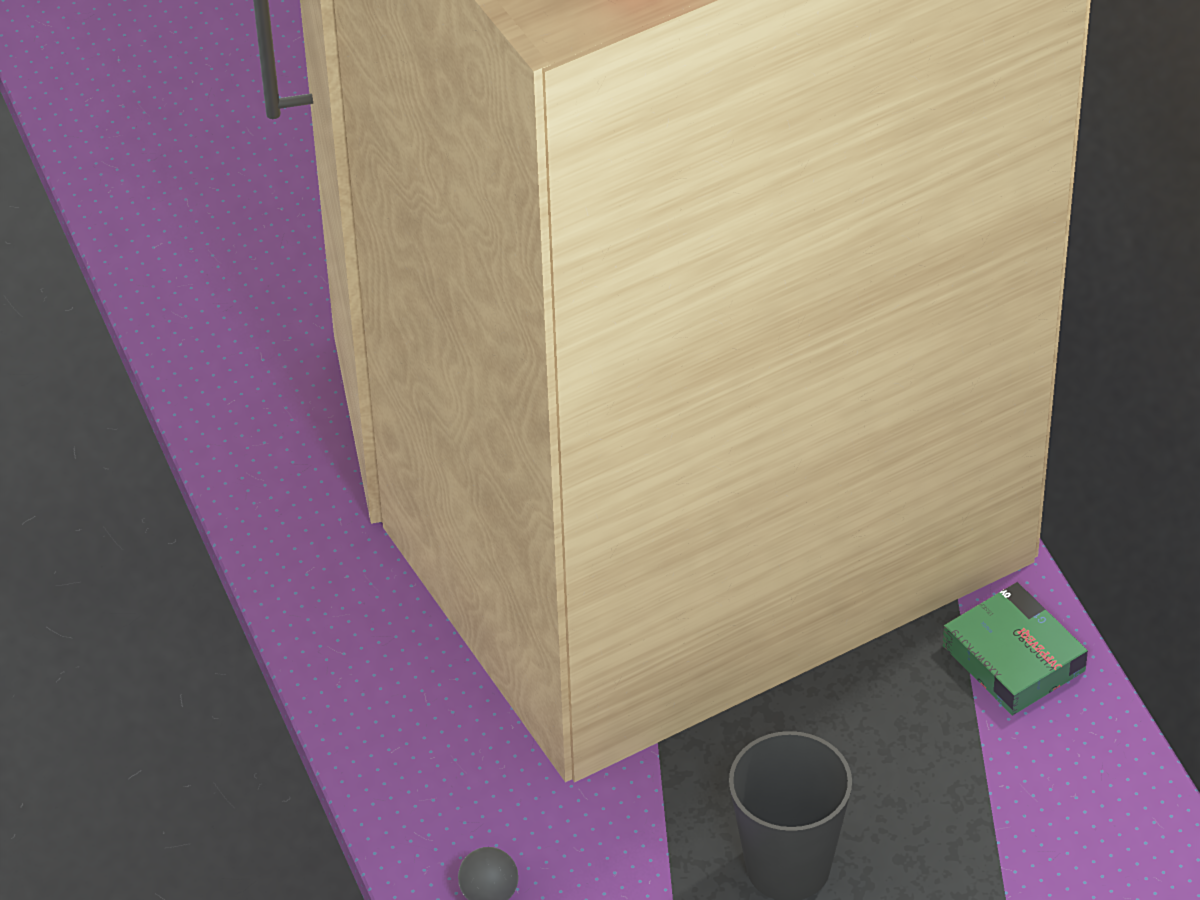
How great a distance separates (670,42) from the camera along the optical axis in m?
2.506

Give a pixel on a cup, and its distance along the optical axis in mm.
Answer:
(789, 811), 2950 mm

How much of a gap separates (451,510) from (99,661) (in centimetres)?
112.1

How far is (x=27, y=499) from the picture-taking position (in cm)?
416.3

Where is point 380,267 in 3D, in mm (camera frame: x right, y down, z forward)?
(-154, -128, 2900)

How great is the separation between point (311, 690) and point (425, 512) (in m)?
0.158

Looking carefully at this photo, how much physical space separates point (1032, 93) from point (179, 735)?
1502mm

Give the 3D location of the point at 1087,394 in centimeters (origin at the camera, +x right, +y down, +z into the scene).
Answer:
(44.3, -5.0, 376.1)

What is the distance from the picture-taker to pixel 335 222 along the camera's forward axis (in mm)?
3001

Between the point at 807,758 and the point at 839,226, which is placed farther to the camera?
the point at 807,758

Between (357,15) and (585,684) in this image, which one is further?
(585,684)

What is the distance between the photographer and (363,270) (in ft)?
9.643

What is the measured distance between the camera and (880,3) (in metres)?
2.585

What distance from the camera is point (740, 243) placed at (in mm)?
2676

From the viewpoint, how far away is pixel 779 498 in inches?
113.98

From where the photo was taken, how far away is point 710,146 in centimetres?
259.3

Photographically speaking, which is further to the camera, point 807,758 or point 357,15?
point 807,758

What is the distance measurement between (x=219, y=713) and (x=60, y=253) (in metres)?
0.649
